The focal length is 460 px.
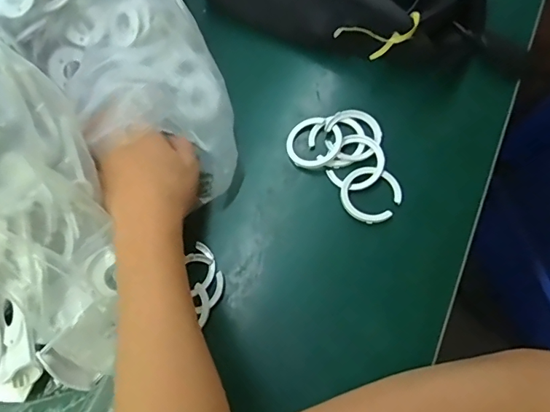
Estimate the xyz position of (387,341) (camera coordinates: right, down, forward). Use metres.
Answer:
(0.090, 0.108, 0.370)

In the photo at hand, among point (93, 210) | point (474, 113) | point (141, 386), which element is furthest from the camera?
point (474, 113)

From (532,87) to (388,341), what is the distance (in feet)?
3.671

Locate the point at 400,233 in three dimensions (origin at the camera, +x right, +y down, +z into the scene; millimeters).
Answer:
(107, 23, 393)

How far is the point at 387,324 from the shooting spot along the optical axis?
14.70 inches

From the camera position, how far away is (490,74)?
0.443 metres

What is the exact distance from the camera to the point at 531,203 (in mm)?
1312

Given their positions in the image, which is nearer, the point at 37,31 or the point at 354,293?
the point at 354,293

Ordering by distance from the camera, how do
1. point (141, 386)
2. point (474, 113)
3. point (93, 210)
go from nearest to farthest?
point (141, 386) → point (93, 210) → point (474, 113)

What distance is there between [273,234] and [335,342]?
4.12 inches

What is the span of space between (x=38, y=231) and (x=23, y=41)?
8.19 inches

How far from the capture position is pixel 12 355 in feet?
1.196

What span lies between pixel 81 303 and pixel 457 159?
0.346 meters

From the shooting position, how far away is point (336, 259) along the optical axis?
0.392 metres

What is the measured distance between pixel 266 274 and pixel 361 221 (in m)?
0.094

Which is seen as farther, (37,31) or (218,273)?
(37,31)

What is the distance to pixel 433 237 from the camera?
39.4cm

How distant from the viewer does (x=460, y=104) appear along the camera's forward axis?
0.435 metres

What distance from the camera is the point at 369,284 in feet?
1.256

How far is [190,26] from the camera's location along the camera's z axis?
0.442 meters

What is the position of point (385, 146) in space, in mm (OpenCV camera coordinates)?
(99, -53, 415)

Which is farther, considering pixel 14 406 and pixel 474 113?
pixel 474 113

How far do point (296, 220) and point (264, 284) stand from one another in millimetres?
63
